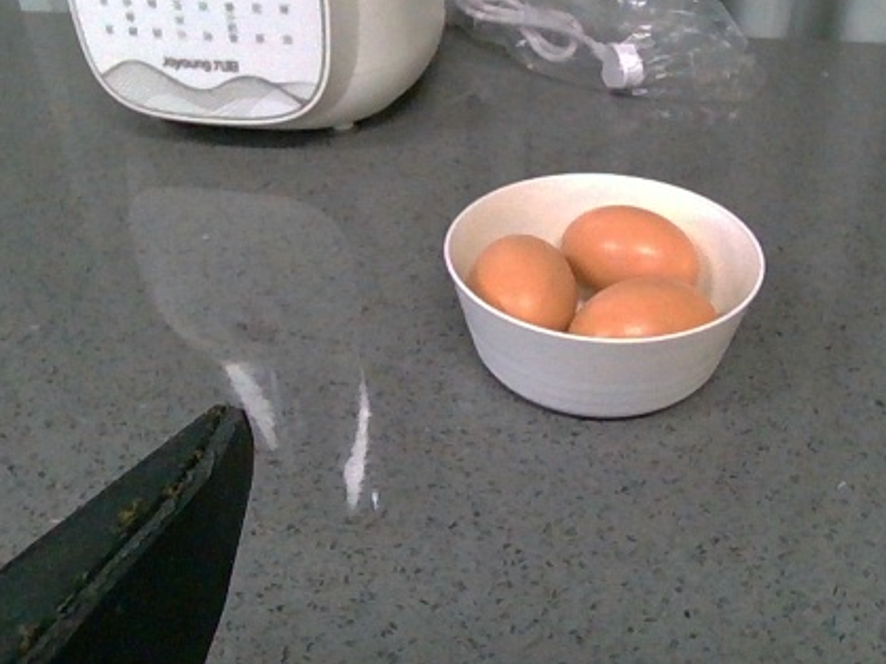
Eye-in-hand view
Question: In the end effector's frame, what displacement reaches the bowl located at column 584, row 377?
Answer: right: 1.7 cm, down: 11.2 cm and forward: 14.7 cm

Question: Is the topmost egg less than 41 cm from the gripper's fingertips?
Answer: yes

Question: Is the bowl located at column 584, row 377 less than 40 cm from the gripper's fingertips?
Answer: yes

